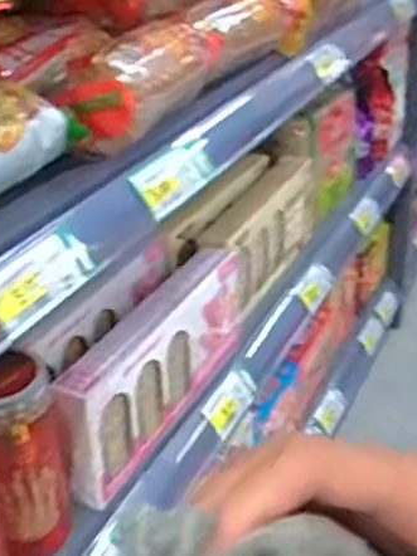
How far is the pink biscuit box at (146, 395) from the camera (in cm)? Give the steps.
Opposite edges: (239, 263), (69, 470)
Real size ≈ 24.2 cm
Size in pixels = √((239 − 69)² + (470 − 263)²) = 268 px
Focal length ≈ 800 px
Depth = focal length × real size / size in pixels = 800 × 24.2 / 268 = 72.2 cm
